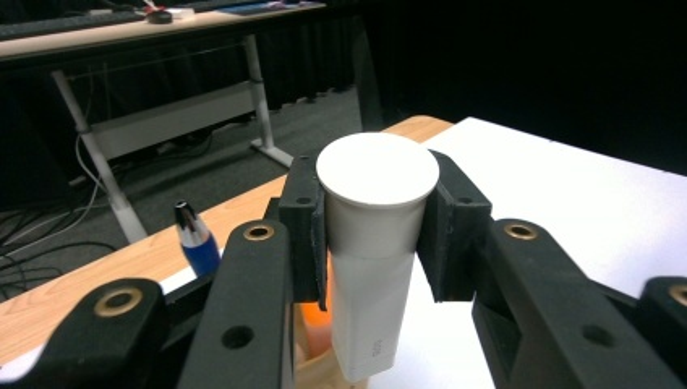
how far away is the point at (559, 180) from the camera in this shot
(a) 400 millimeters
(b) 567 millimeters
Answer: a
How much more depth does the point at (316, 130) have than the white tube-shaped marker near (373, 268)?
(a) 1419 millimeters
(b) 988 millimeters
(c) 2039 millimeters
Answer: c
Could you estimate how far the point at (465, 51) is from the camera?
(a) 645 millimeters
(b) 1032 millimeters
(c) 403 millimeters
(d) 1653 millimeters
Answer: b
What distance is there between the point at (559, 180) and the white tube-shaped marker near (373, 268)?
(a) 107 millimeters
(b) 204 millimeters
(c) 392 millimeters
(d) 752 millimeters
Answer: c
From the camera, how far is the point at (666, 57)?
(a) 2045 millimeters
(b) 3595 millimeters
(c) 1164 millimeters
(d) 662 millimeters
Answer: d
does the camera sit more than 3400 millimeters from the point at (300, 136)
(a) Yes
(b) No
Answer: b
